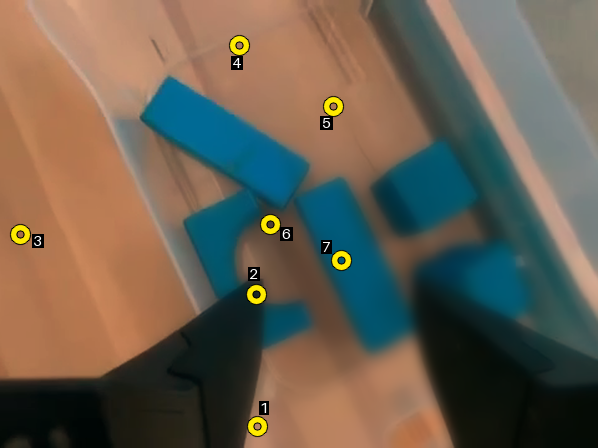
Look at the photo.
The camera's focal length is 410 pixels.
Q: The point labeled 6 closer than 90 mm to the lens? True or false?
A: false
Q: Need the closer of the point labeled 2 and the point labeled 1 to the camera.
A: point labeled 2
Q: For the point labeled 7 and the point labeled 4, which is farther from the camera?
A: point labeled 4
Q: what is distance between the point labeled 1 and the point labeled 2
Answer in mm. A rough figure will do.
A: 119
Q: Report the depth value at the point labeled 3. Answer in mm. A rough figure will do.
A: 189
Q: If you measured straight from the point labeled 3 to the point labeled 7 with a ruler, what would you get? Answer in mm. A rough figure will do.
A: 150
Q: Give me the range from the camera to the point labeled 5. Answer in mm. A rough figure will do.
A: 206
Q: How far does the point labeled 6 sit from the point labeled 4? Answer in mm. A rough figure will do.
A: 94
